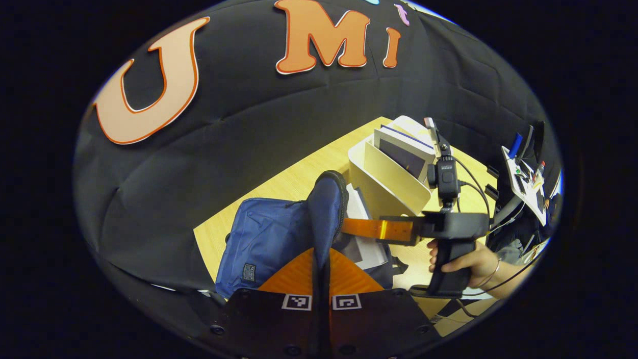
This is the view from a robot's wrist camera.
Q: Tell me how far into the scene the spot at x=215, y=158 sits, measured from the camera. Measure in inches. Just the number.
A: 14.6
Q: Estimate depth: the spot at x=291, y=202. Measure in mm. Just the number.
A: 416
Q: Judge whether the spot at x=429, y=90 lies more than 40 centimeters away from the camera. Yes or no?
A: Yes.
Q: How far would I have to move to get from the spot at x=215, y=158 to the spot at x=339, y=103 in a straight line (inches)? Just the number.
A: 18.4
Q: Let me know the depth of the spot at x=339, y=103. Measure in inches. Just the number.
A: 21.3
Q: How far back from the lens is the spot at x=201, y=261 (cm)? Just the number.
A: 44.6
